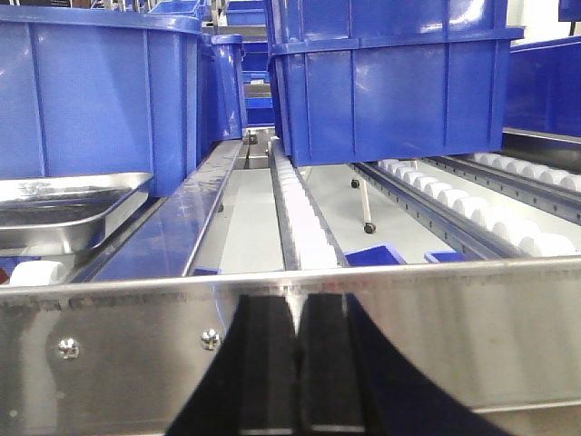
**Question:** Pixel (542,107) — depth in mm?
**Answer:** 785 millimeters

**Question:** Give me the range from the camera to pixel (463,148). Report lengths in mm.
**Answer:** 675 millimeters

**Question:** Find which of pixel (267,308) and pixel (369,155) lies farther from the camera.
**Answer:** pixel (369,155)

**Question:** Determine the distance from pixel (240,320) to pixel (267,308). Report lengths in mm.
**Answer:** 8 millimeters

**Question:** How far away from the viewer does pixel (240,320) sit in mm?
**Answer:** 100 millimeters

